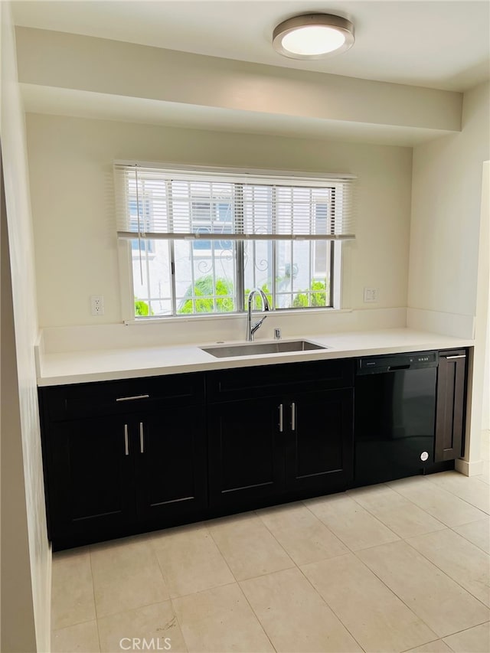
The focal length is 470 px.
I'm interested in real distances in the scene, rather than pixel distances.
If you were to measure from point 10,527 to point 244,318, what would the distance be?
2.22m

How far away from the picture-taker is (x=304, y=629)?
1861 millimetres

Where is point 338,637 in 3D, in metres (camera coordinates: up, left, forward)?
(-1.20, -0.36, 1.82)

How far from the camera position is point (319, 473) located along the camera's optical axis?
2.83 meters

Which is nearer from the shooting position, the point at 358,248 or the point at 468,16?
the point at 468,16

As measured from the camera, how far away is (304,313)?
337 cm

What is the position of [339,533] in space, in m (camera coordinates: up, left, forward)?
(-1.10, -0.50, 2.51)

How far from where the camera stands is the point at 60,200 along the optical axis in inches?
107

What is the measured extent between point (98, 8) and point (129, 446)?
2.00 m

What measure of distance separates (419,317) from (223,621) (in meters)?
2.50

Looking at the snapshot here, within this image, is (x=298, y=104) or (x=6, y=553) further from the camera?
(x=298, y=104)

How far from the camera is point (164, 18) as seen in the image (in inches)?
82.3

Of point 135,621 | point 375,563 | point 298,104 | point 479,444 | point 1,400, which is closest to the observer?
point 1,400

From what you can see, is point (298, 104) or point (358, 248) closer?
point (298, 104)

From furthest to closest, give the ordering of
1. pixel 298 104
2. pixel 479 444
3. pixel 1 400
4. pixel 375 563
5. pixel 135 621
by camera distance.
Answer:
1. pixel 479 444
2. pixel 298 104
3. pixel 375 563
4. pixel 135 621
5. pixel 1 400

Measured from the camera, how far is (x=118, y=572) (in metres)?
2.21

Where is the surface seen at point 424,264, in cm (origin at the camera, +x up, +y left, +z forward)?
(46, -133, 350)

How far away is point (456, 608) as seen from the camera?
1966 mm

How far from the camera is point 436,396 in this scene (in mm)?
3100

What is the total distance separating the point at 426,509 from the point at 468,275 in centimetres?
150

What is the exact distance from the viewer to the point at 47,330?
2.73 meters

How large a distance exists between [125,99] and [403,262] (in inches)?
90.9

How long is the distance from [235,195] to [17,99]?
4.61 feet
